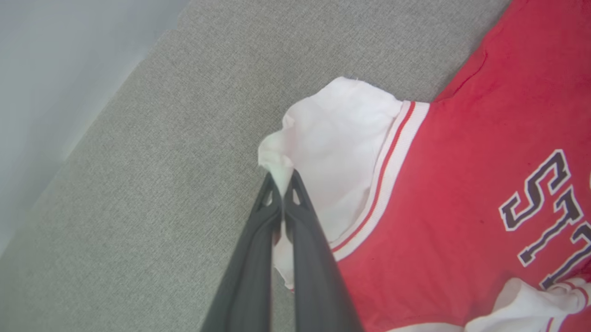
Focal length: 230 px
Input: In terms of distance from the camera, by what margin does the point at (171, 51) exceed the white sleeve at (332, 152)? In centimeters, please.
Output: 4.5
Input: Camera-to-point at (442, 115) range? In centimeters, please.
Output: 16.8
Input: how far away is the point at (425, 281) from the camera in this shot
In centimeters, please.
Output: 17.0
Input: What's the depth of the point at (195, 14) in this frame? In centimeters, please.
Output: 21.1
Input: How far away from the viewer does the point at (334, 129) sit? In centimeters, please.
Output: 16.7
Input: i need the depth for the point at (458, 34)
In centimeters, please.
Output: 17.6
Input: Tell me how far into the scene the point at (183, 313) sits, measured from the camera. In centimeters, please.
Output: 18.7
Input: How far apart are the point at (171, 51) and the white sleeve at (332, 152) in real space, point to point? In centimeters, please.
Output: 17.9
